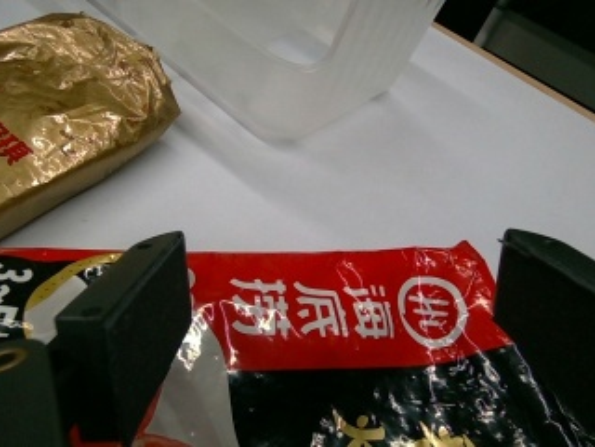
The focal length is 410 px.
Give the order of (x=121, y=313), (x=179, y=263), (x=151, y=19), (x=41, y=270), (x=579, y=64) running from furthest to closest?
(x=579, y=64)
(x=151, y=19)
(x=41, y=270)
(x=179, y=263)
(x=121, y=313)

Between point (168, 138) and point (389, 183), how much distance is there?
0.12 metres

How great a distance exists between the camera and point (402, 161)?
0.790 ft

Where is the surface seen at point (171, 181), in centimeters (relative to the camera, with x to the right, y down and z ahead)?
(-5.8, -1.9, 18.8)

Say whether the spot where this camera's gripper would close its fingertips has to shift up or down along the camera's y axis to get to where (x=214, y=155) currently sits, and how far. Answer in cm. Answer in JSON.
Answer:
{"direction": "up", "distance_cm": 4.1}

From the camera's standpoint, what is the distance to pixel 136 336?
0.07 meters

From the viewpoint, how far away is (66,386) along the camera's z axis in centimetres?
5.8

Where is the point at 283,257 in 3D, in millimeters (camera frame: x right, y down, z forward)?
(-5, 11, 136)

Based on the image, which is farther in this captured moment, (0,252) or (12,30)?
(12,30)

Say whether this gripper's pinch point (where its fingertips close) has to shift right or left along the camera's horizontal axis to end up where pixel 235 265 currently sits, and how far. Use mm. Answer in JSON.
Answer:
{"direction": "left", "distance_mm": 31}

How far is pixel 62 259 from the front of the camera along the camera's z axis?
11.7cm

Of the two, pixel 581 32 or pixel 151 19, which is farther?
pixel 581 32

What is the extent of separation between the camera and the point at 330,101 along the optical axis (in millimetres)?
213

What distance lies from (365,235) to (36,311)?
13.8 centimetres

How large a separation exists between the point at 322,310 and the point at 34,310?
79 mm

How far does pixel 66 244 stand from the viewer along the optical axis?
6.14 inches

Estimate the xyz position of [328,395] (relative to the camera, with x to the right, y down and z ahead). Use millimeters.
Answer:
(9, 49, 115)

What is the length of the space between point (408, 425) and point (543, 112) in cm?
31.3

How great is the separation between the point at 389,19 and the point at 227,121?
0.321 feet

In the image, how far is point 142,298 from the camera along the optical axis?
71 mm

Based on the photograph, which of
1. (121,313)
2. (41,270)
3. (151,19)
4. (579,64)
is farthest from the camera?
(579,64)

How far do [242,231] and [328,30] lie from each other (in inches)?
7.89

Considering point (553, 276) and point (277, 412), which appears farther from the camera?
point (277, 412)

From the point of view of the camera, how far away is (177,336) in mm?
89

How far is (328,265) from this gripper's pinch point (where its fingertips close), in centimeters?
3.1

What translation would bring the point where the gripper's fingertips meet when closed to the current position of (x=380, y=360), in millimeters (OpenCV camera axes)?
(14, 37, 15)

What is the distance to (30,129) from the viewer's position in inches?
5.96
